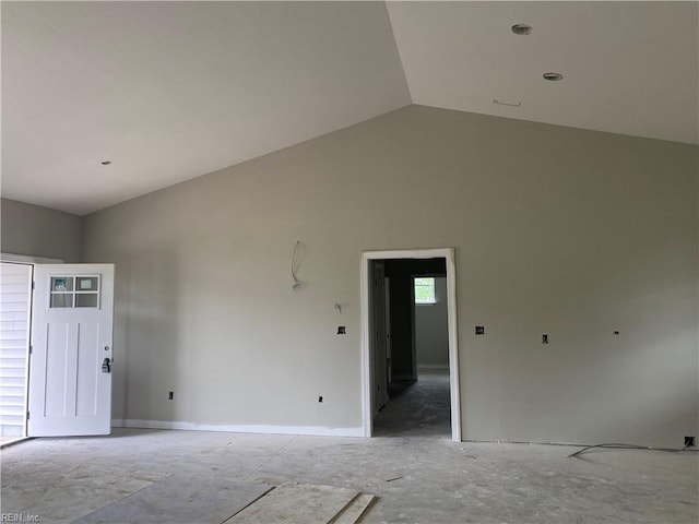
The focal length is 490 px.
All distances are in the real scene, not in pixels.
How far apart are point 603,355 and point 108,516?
183 inches

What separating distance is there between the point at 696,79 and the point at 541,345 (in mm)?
2766

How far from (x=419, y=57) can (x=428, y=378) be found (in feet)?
22.7

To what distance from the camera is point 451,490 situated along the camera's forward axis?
386cm

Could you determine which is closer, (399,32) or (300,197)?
(399,32)

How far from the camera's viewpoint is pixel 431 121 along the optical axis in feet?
18.5

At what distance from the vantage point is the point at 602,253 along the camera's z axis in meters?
5.16

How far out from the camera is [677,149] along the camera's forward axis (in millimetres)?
5039

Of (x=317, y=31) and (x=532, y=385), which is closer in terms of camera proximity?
(x=317, y=31)

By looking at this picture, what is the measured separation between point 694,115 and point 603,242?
4.64 ft

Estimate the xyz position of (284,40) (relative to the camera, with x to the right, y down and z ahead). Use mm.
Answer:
(-496, -1688, 3771)

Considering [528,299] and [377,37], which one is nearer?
[377,37]

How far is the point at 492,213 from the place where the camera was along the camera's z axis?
17.7 ft

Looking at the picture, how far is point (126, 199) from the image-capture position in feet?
20.7

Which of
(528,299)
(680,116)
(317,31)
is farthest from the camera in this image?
(528,299)

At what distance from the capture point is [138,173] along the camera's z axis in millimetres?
5562

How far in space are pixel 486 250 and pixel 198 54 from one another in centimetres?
345

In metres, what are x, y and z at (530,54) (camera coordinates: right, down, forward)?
(1.41, -1.62, 3.85)

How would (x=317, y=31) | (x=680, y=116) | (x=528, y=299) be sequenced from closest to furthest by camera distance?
1. (x=317, y=31)
2. (x=680, y=116)
3. (x=528, y=299)

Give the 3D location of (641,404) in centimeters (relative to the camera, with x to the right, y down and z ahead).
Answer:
(293, 143, 496)

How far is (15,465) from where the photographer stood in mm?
4602

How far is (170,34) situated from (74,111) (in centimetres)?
124

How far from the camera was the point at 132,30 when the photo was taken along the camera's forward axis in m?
3.20
